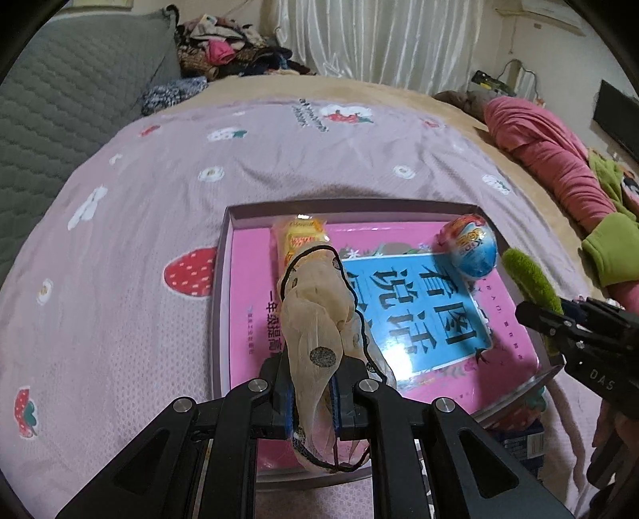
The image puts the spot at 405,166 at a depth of 33.8 centimeters.
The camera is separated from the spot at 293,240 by 19.8 centimeters.
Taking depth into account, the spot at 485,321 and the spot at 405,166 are 25.6 centimeters apart.
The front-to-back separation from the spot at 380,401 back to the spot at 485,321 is 12.6 centimeters.
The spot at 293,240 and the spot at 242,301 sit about 6.4 centimeters from each other.
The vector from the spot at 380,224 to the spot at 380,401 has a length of 21.5 centimeters.
